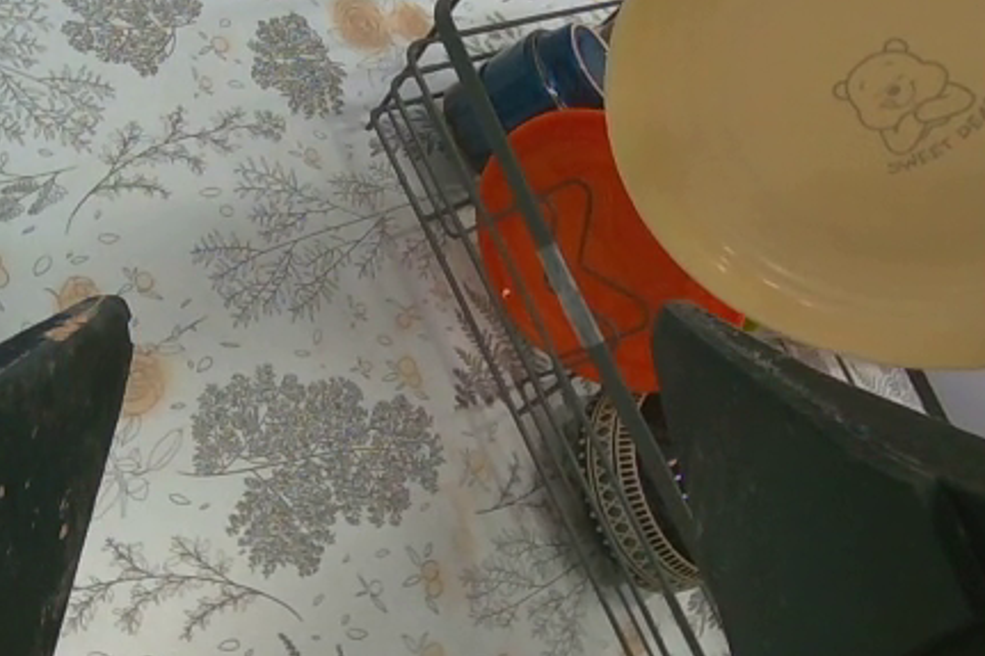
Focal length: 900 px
Query: If a curtain were drawn across the photo starting from the right edge, would the yellow-orange plate at (881, 49) be hidden before the centre is?
Result: Yes
Query: Is the gripper's horizontal pixel coordinate smaller or larger than the dark blue mug at (549, 72)'s, when x is measured from the left edge of the camera image?
Result: Smaller
